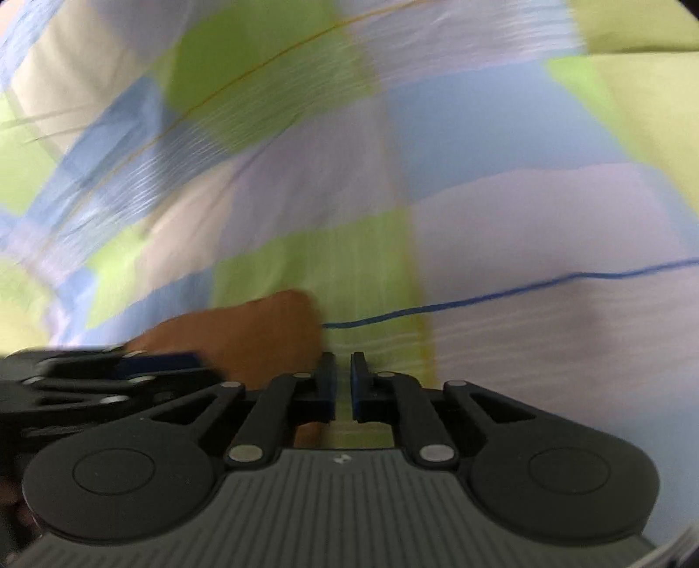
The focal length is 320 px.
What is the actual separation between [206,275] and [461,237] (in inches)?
8.83

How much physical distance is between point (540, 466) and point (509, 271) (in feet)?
0.425

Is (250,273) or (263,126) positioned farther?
(263,126)

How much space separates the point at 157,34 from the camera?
7.70 inches

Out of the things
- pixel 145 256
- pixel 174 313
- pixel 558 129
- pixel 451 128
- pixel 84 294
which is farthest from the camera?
pixel 84 294

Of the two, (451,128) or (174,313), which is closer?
(451,128)

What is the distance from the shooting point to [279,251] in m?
0.254

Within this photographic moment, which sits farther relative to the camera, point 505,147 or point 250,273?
point 250,273

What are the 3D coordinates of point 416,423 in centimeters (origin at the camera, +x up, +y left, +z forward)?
(-3.2, -1.7, 6.8)

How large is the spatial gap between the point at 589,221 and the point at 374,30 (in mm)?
235

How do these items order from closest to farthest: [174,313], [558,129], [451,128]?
[558,129] → [451,128] → [174,313]

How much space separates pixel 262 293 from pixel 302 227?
0.197ft

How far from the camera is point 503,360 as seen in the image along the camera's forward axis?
0.139 m

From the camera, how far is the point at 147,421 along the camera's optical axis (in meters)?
0.060

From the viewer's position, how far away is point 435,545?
3.4 centimetres

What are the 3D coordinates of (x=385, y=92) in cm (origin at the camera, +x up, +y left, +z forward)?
(18.2, -4.3, 27.6)

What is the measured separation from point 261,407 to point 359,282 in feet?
0.442

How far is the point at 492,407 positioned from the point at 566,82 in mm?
292

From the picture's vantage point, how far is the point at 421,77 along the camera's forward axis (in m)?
0.259

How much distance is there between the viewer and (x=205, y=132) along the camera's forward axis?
0.297 m

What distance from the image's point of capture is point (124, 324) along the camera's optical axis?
345 mm

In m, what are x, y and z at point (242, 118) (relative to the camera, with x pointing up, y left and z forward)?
(0.167, 0.100, 0.295)

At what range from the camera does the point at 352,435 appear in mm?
146
